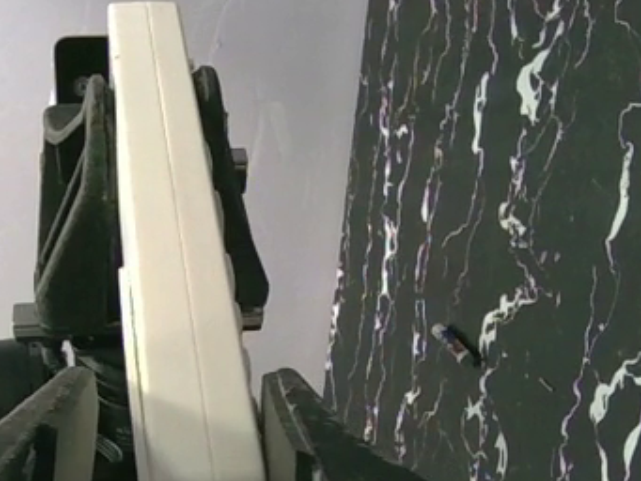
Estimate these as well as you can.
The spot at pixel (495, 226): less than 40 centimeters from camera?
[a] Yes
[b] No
b

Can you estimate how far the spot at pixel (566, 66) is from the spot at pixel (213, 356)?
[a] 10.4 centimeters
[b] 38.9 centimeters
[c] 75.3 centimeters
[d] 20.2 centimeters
b

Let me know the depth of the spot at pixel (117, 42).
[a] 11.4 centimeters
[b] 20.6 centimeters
b

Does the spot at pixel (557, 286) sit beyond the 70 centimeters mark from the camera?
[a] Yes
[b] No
b

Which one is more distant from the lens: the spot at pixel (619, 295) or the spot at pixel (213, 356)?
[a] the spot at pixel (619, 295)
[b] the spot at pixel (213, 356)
a

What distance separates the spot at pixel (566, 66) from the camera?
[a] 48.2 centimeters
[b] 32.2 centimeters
a

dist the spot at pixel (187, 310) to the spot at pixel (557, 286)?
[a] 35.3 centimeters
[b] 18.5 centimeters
a

